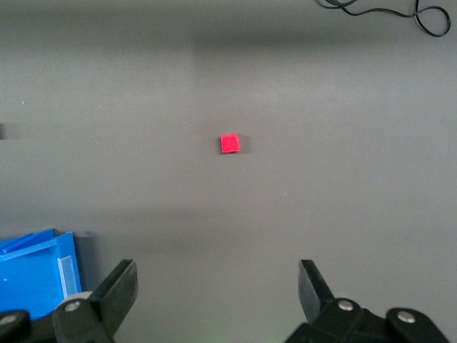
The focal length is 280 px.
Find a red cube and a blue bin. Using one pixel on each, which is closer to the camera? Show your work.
Red cube: pixel (230, 139), depth ≈ 57.4 cm
Blue bin: pixel (38, 267), depth ≈ 67.0 cm
Depths: 57.4 < 67.0
Answer: red cube
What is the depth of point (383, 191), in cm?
61.0
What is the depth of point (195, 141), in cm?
61.2
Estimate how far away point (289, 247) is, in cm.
64.3
